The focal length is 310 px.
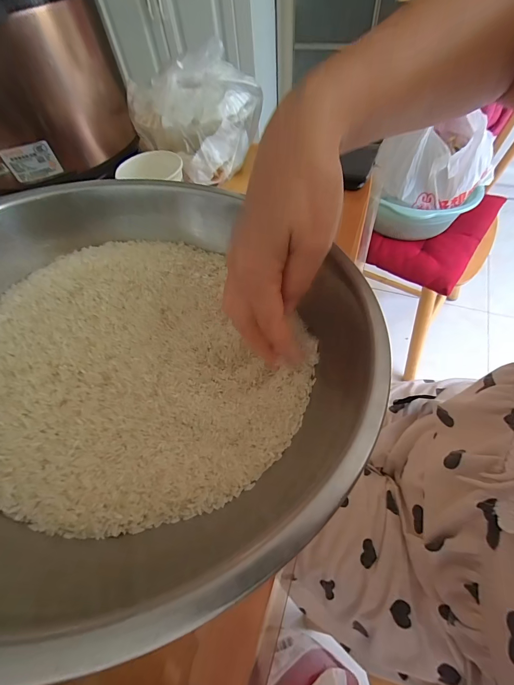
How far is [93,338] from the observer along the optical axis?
227mm

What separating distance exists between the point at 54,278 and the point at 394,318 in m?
1.22

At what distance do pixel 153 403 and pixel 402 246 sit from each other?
76.3cm

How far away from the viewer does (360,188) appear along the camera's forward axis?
0.41 metres

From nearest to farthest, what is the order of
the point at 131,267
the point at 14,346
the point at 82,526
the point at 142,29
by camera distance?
1. the point at 82,526
2. the point at 14,346
3. the point at 131,267
4. the point at 142,29

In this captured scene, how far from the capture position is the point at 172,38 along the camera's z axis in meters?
1.32

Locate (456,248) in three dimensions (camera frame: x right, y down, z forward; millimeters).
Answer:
(511, -242, 783)

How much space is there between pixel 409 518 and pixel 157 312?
1.061ft

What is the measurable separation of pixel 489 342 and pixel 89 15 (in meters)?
1.55

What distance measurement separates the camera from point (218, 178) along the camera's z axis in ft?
1.41

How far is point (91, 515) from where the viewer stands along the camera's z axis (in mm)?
178

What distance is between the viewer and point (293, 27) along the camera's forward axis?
1207mm

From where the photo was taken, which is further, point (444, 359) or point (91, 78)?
point (444, 359)

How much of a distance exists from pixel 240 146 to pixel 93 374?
14.74 inches

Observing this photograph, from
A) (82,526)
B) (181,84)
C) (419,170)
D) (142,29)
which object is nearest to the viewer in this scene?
(82,526)

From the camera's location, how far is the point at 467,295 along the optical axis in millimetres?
1270

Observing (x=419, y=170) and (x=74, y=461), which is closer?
(x=74, y=461)

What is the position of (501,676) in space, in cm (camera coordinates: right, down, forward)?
(15.4, 21.0, 19.2)

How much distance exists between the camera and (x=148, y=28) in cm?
129.2

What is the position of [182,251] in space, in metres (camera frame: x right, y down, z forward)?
(-0.068, -0.083, 0.278)

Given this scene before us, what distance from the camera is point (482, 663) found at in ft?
0.70

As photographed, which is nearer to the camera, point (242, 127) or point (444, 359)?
point (242, 127)

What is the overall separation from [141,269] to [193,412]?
124 millimetres
